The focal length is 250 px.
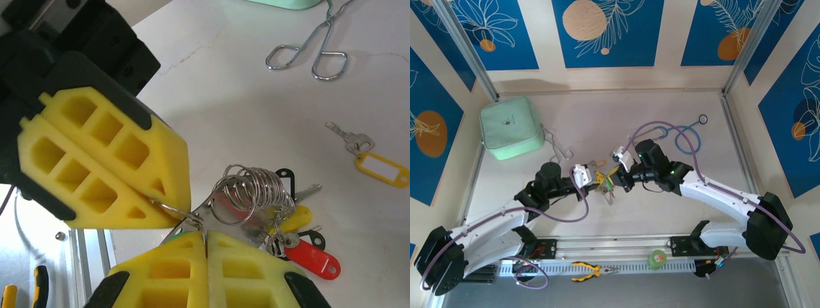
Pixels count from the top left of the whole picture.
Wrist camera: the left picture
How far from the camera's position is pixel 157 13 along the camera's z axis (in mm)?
535

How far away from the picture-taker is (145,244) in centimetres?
29.5

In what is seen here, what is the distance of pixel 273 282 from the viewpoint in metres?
0.06

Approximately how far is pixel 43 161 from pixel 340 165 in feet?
0.86

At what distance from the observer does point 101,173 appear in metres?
0.09

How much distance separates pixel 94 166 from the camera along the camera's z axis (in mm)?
89

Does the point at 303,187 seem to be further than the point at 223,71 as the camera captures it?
No

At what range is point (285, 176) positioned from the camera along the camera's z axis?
0.27m

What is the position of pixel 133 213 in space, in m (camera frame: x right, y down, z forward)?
(-0.025, 0.022, 0.091)

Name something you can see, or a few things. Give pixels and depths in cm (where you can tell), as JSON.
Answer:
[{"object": "yellow tag", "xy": [378, 165], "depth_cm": 24.5}, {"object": "keyring", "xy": [253, 191]}]

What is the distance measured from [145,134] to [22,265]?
0.38m

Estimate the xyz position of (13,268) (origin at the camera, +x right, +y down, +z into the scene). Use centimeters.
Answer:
(-26.4, 15.8, 34.5)

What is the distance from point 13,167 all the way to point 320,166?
26.2 centimetres

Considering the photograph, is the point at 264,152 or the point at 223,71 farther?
the point at 223,71

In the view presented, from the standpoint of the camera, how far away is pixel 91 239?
0.33 metres

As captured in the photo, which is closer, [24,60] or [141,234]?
[24,60]

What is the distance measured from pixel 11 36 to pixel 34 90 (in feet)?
0.09

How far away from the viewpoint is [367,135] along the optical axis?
0.26m
